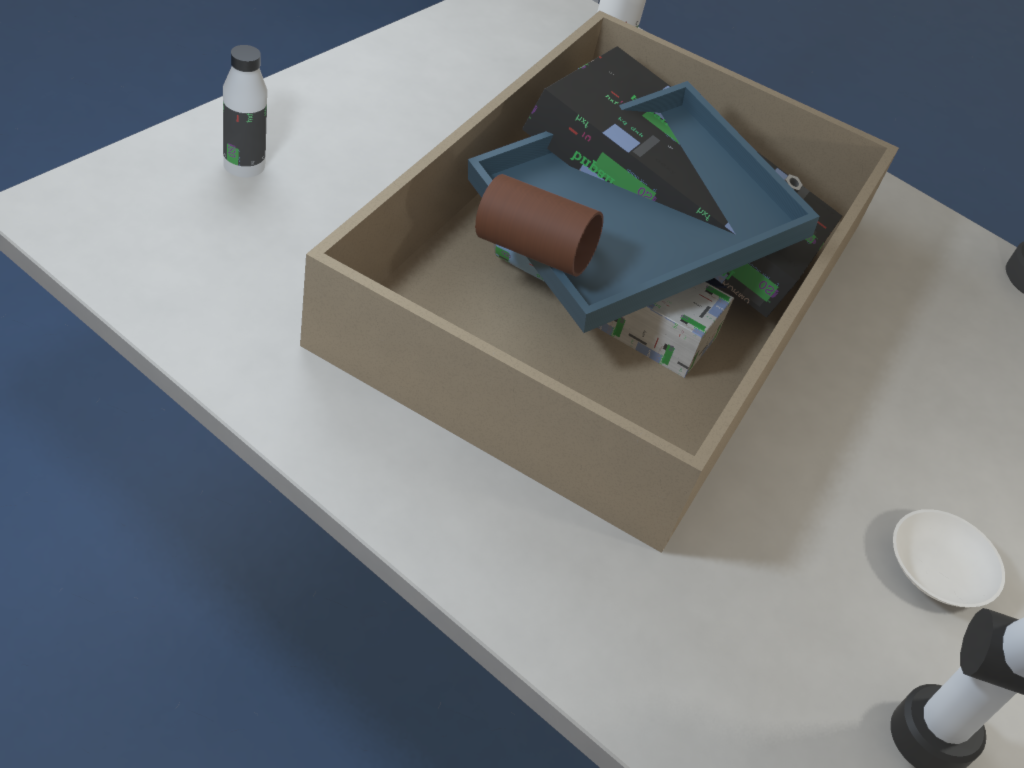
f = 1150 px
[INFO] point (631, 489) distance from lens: 1.00 meters.
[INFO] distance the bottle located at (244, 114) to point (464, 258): 0.28 meters.
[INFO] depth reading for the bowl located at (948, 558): 1.09 meters.
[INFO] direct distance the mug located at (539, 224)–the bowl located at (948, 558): 0.50 meters.
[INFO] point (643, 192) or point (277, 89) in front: Point (643, 192).
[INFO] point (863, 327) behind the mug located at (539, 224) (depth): 0.21 meters.
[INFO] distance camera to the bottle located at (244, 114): 1.22 meters.
